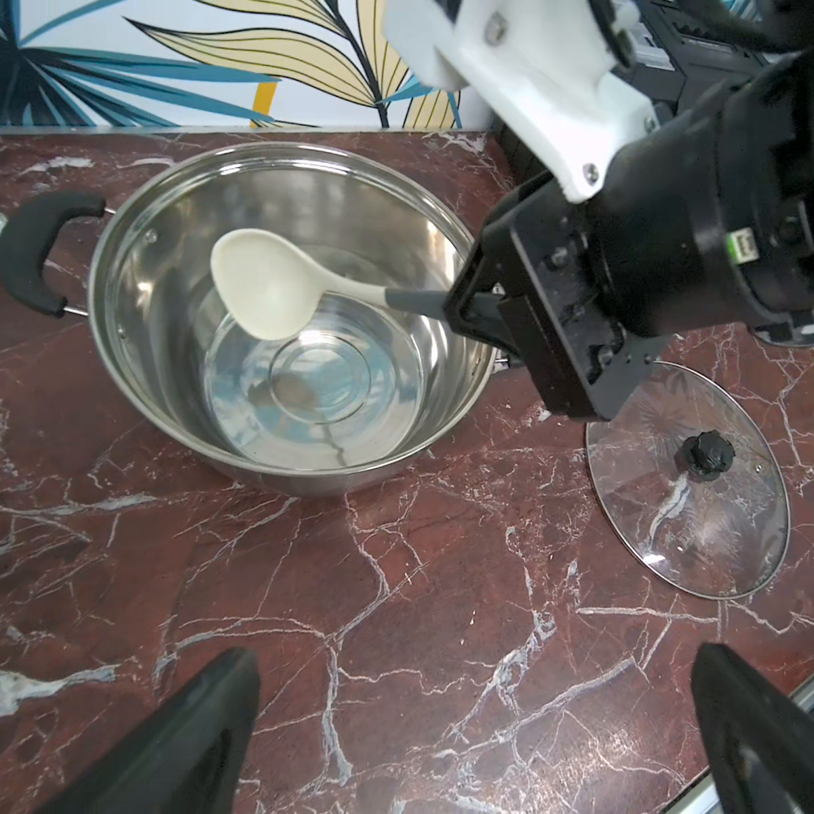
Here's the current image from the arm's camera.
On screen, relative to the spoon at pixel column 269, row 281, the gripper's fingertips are lower.
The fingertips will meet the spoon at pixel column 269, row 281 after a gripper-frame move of 0.15 m to the left, 0.01 m up and 0.28 m forward.
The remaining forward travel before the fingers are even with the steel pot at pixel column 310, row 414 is 0.28 m.
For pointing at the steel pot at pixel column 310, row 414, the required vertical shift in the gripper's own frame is down.
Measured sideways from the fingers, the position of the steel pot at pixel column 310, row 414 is 0.14 m to the left.
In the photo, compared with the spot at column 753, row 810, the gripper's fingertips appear higher.
